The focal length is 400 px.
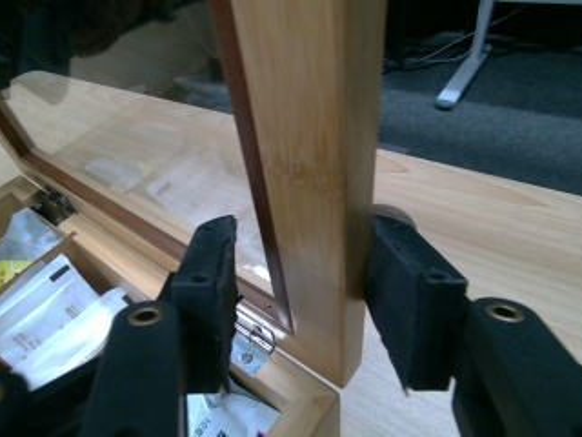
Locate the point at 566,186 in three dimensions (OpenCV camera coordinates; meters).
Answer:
(0.785, -0.091, 1.173)

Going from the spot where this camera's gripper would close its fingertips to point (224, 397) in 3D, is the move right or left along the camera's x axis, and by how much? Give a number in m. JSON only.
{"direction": "left", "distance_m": 0.026}

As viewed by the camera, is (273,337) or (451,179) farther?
(451,179)

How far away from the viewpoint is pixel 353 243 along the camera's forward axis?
81 mm

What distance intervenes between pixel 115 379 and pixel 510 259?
25.1 cm

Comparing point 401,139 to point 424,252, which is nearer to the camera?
point 424,252

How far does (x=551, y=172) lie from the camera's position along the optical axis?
1.22m

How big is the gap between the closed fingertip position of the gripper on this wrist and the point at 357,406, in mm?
124

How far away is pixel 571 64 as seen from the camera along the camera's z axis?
1.62 m

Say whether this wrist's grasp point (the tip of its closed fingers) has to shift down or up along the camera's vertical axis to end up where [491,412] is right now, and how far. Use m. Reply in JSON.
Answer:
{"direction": "down", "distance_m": 0.025}

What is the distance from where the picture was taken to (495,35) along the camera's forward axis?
5.740 ft

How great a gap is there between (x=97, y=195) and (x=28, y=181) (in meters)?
0.07

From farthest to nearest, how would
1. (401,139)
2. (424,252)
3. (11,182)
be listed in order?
(401,139) → (11,182) → (424,252)

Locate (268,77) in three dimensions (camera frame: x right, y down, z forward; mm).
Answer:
(-4, -23, 65)

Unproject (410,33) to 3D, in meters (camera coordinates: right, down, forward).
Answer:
(0.534, -0.834, 1.812)

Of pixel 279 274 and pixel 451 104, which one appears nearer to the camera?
pixel 279 274

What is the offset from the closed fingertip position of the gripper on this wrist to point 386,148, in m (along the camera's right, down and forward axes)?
(0.324, -0.247, 1.269)

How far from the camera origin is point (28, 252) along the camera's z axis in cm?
20.2

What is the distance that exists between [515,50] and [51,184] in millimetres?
2011

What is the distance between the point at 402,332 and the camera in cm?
8.0

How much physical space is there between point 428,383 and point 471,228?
0.21 m

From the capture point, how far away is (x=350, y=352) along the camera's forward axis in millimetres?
111

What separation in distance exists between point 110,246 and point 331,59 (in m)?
0.16

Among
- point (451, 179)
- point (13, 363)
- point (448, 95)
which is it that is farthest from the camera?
point (448, 95)

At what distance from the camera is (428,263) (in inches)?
3.08

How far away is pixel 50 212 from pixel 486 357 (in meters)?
0.23

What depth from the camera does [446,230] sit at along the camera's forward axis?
26.9 cm
